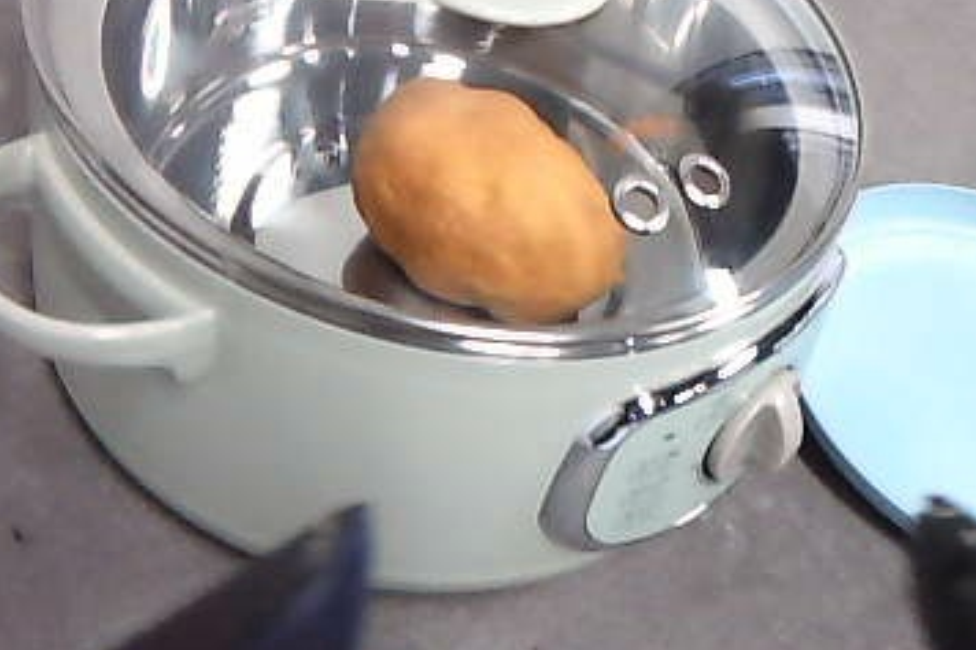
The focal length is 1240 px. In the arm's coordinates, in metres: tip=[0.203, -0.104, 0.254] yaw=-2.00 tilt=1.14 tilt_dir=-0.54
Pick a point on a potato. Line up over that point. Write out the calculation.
Potato: at (483, 198)
Going straight down, the gripper lands: below the image
Offset right in the image ≈ -0.015 m
Offset up in the image ≈ 0.203 m
Image right, in the arm's axes = (cos(yaw), sin(yaw)) = (cos(-2.00), sin(-2.00)) = (-0.416, -0.909)
Image up, in the arm's axes = (-sin(yaw), cos(yaw)) = (0.909, -0.416)
Move = offset right × image right + offset up × image up = -0.015 × (-0.416, -0.909) + 0.203 × (0.909, -0.416) = (0.191, -0.071) m
New position = tip + move = (0.203, -0.104) + (0.191, -0.071) = (0.394, -0.175) m
Distance to move = √(0.191² + (-0.071)²) = 0.204 m
Lined up to begin with (within 0.02 m)? 0.204 ≥ 0.02, so no
